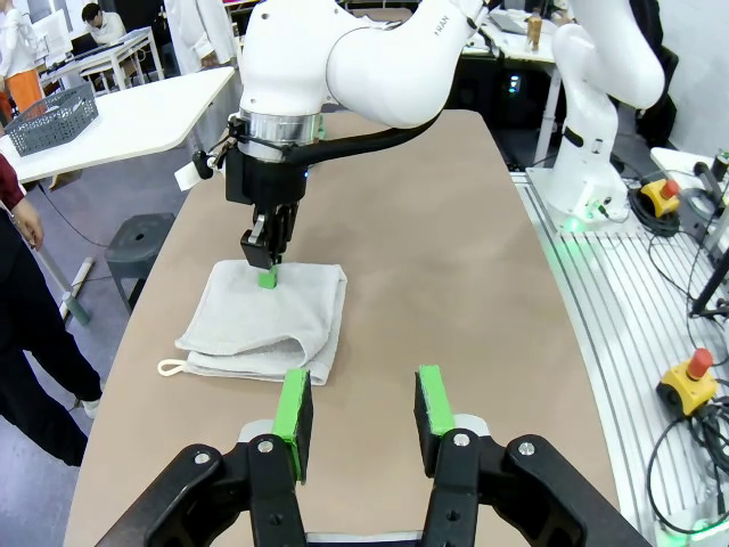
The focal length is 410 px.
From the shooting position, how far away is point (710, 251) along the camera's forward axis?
2.407ft

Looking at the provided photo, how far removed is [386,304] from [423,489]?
0.773ft

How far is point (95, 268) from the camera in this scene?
1.91m

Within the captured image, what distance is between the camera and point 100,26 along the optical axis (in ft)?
8.90

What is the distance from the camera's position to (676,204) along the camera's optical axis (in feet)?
2.58

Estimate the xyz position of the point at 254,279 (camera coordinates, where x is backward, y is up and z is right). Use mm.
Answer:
(-562, 1, -151)

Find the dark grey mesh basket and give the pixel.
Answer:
[52, 120]

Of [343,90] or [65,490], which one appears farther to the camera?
[65,490]

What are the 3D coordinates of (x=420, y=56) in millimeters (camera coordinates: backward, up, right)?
(-323, 195, 50)

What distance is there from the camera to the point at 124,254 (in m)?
1.32

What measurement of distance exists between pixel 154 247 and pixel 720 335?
1641 mm

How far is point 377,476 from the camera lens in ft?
1.23

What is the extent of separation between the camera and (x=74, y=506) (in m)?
0.34

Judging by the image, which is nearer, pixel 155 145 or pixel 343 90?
pixel 343 90

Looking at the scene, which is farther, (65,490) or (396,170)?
(65,490)

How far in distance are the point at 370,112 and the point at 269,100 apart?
0.326 ft

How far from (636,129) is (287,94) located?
3541 mm

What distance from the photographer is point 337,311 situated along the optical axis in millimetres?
520
